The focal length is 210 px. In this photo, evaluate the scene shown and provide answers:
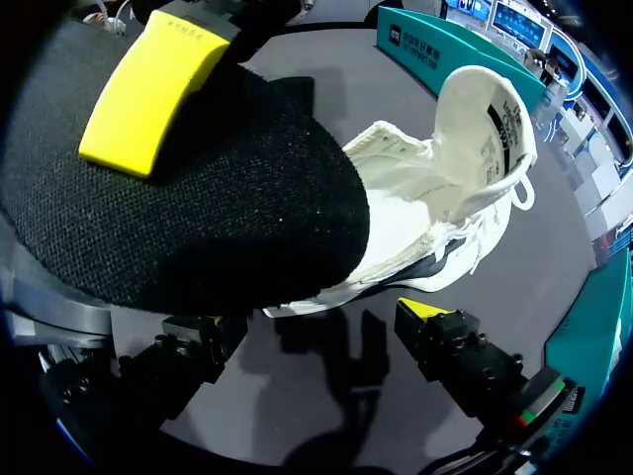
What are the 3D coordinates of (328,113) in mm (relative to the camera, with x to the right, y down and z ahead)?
(12, -173, 284)

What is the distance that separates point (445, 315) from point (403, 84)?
419 millimetres

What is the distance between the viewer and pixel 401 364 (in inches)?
6.02

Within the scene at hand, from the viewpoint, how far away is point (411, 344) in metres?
0.083

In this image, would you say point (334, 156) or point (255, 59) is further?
point (255, 59)

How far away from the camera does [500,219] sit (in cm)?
14.4

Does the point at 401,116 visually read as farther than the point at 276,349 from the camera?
Yes

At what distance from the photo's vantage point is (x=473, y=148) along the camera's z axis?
91 millimetres

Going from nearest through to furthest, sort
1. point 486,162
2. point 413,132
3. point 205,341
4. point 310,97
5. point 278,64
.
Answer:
point 205,341 < point 486,162 < point 413,132 < point 310,97 < point 278,64

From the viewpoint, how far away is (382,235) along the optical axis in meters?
0.189

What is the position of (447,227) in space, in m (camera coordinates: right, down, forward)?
(0.058, 0.000, 0.084)

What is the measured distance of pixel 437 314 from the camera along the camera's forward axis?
0.247 ft

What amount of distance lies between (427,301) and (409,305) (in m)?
0.103

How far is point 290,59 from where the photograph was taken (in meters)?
0.390

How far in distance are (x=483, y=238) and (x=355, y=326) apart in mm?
137

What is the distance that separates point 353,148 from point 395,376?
7.56 inches

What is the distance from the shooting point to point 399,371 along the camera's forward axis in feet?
0.493

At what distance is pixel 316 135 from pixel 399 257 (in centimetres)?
6.7

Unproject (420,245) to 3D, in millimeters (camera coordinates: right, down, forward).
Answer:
(43, 8, 84)

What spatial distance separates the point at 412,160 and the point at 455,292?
141 millimetres

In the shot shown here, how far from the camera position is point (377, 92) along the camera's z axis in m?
0.306

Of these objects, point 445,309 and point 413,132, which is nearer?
point 445,309

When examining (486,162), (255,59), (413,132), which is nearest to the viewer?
(486,162)
